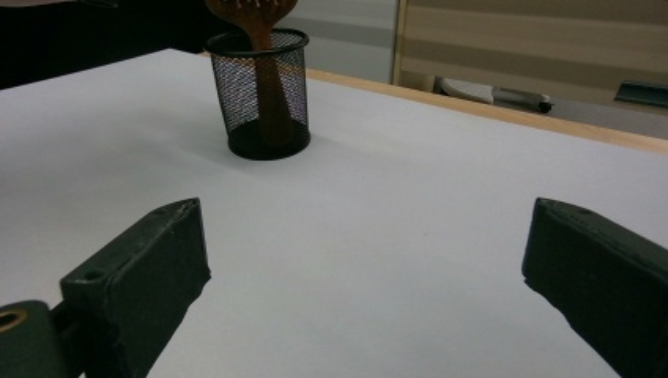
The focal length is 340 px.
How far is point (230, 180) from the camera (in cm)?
29.0
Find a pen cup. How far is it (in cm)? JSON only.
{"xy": [260, 76], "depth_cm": 27.8}
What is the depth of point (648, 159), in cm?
31.7
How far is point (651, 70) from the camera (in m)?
1.06
